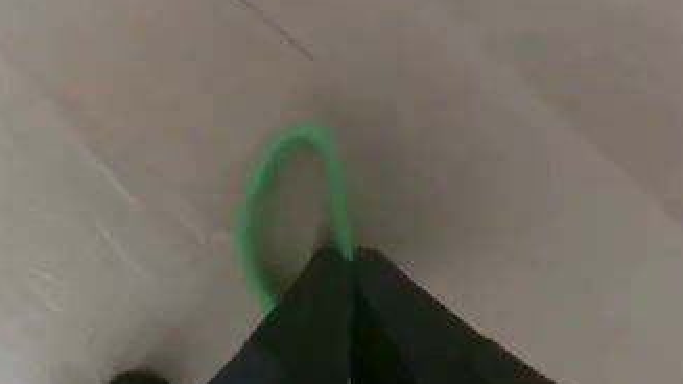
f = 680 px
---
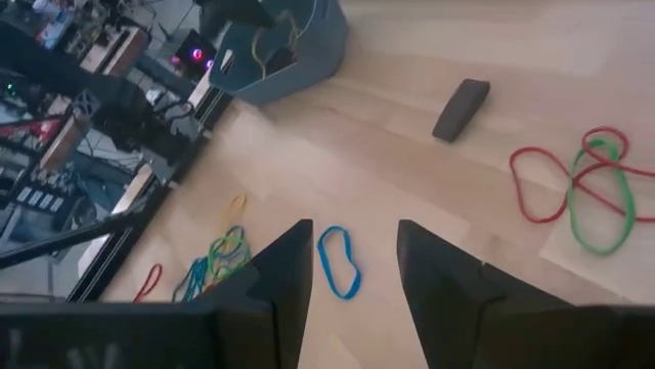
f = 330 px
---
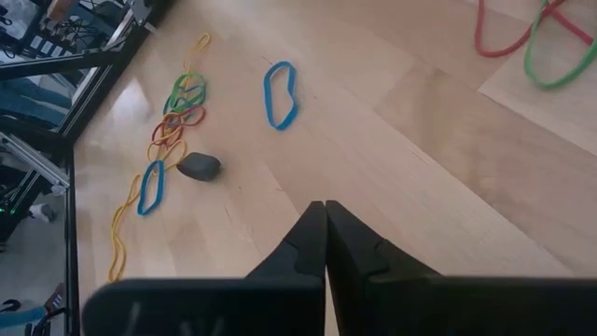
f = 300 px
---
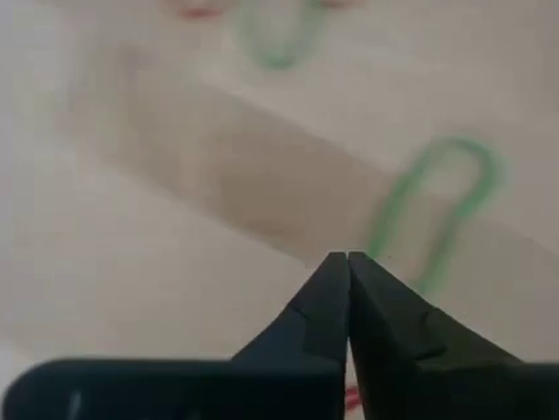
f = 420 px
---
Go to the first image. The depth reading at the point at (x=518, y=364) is 2.7 inches.
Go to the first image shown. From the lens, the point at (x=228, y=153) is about 3.9 inches away.
